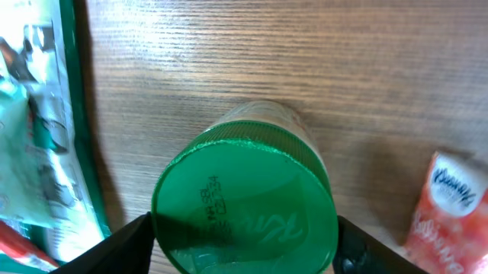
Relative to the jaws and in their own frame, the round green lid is 0.1 centimetres to the right, 1.4 centimetres up and 1.0 centimetres back.
